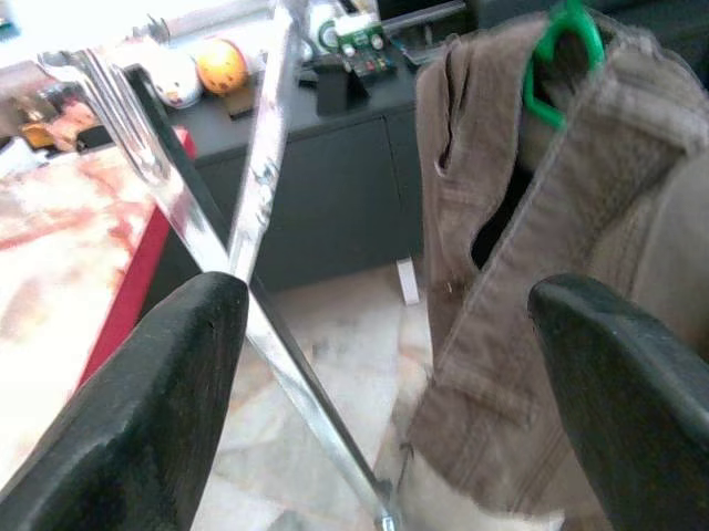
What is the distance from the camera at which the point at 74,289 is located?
27.1cm

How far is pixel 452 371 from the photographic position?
20.0 cm

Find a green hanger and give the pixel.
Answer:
(565, 29)

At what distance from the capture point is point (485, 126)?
23.5cm

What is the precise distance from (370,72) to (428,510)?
0.784 m

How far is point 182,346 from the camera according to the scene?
0.067 meters

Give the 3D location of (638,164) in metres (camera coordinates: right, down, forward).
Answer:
(0.089, -0.033, 0.141)

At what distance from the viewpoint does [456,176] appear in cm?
25.9

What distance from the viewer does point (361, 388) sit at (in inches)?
37.04

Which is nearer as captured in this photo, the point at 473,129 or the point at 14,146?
the point at 473,129

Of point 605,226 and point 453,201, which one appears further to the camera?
point 453,201

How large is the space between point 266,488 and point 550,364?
2.825 feet

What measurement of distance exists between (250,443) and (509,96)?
864 millimetres

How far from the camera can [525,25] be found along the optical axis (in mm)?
215

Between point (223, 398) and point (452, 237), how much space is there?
0.703 ft

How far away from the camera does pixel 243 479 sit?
0.849 metres

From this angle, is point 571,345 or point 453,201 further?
point 453,201

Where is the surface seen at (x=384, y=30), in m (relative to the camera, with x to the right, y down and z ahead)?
(0.053, -0.486, 0.905)
